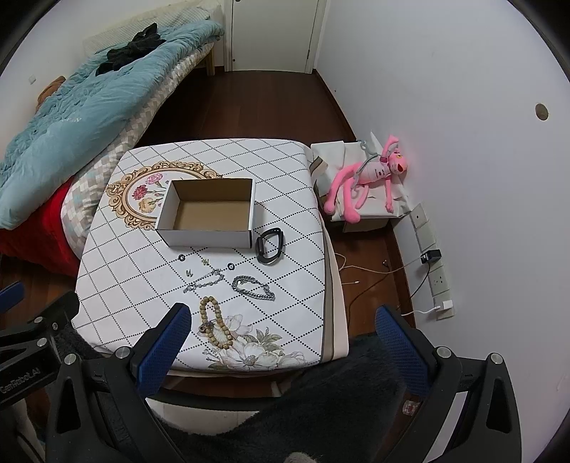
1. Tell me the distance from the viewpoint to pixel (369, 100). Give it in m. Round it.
0.97 metres
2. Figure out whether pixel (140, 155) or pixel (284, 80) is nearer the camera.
pixel (140, 155)
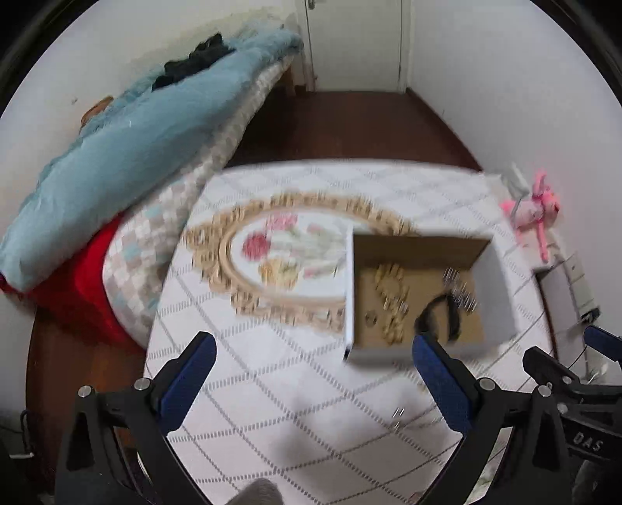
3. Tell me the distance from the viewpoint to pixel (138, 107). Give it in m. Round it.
0.35 metres
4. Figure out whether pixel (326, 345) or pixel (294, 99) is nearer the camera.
pixel (326, 345)
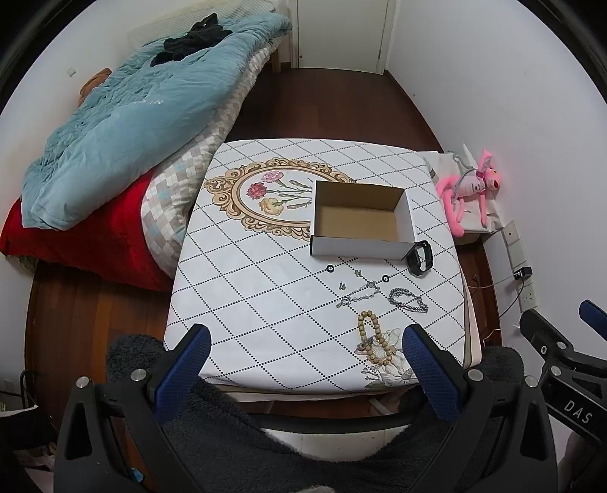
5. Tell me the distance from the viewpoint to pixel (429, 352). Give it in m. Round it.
0.08 metres
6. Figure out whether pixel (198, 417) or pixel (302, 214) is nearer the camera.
pixel (198, 417)
